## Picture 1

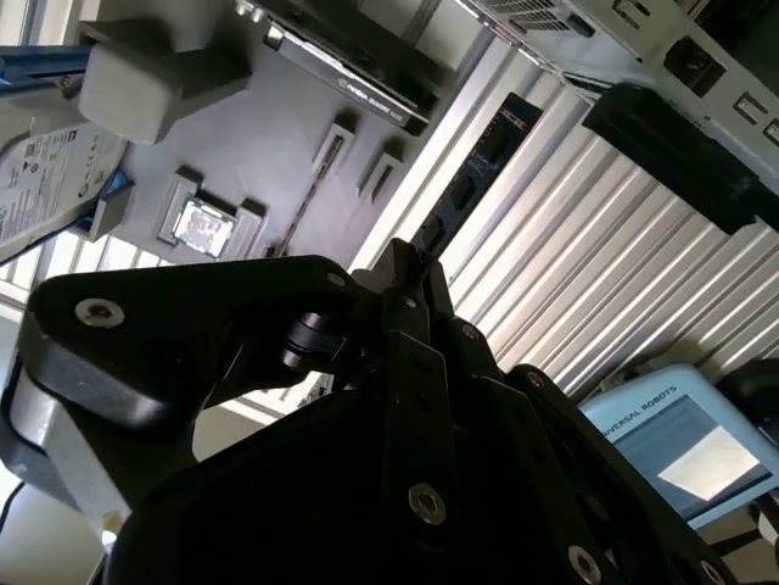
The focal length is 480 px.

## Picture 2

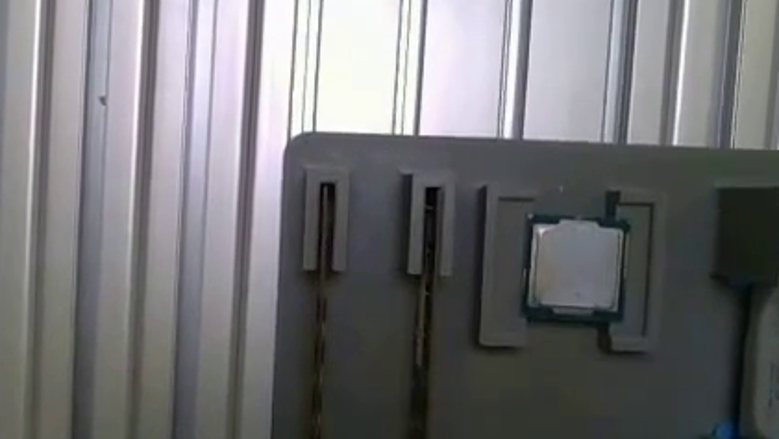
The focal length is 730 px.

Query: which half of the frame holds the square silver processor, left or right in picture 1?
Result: Left
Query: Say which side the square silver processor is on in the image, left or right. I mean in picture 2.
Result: Right
